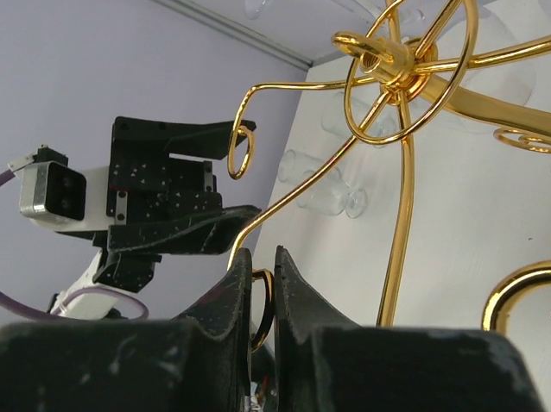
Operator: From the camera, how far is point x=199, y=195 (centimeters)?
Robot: The depth is 31.9 centimeters.
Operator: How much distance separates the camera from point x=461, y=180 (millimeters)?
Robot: That's 444 millimeters.
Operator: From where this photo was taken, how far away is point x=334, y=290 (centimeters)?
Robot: It's roughly 62.5 centimeters from the lens.
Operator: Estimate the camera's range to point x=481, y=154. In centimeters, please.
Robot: 42.8 centimeters.
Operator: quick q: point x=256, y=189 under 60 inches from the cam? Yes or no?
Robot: Yes
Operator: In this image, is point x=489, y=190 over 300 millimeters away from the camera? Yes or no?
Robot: Yes
